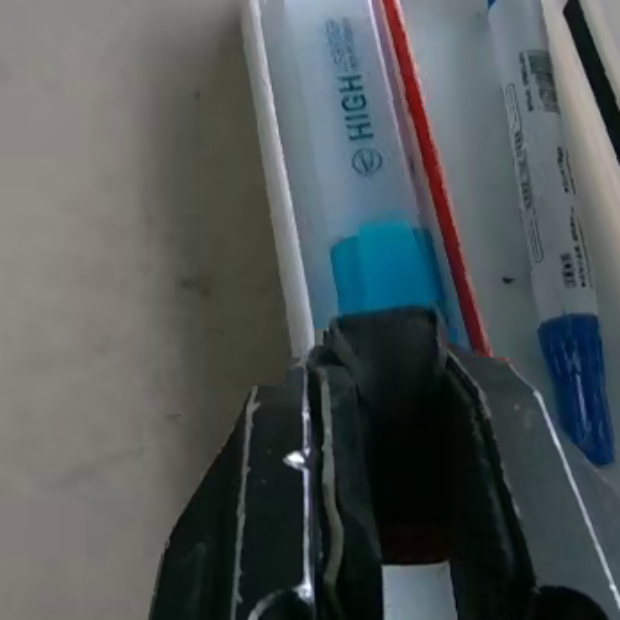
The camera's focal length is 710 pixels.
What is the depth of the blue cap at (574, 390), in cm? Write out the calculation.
True size ≈ 1.0 cm
Edge pixels: (554, 393), (604, 387)
Size in the image = √((604 - 554)² + (393 - 387)²) = 50 px
Distance = focal length × true size / size in the image = 710 × 1.0 / 50 = 14.2 cm
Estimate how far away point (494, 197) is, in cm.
17.2
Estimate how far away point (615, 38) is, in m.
0.170
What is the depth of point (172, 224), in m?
0.175
